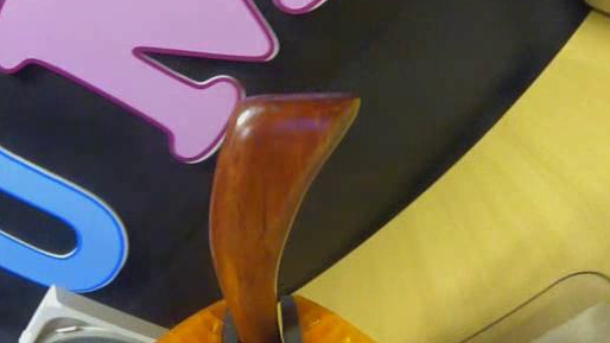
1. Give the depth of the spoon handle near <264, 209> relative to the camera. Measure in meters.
about 0.089 m
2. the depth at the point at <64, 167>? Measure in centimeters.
about 38.7 cm
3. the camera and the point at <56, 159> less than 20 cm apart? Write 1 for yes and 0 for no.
0
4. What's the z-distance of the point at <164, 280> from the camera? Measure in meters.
about 0.537 m
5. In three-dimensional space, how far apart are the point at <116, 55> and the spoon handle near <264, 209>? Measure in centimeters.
about 32.6 cm
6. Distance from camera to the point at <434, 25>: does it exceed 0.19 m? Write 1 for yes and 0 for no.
1
